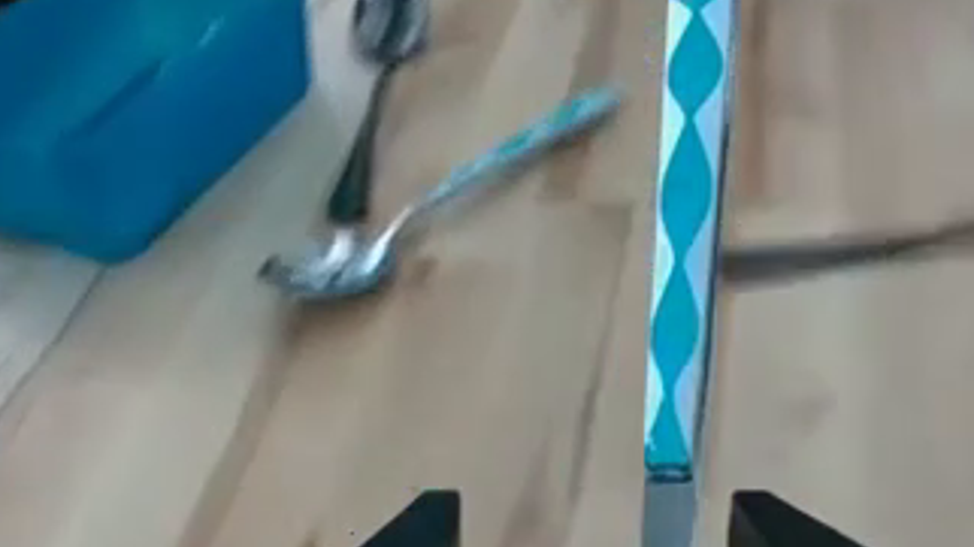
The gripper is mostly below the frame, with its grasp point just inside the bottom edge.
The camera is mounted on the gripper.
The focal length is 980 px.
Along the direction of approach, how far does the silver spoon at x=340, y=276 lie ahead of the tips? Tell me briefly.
Approximately 11.4 inches.

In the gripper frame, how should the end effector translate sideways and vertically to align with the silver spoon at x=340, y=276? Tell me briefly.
Go 3.1 inches left and 1.9 inches down.

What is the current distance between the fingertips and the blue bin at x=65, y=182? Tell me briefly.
Close to 14.2 inches.

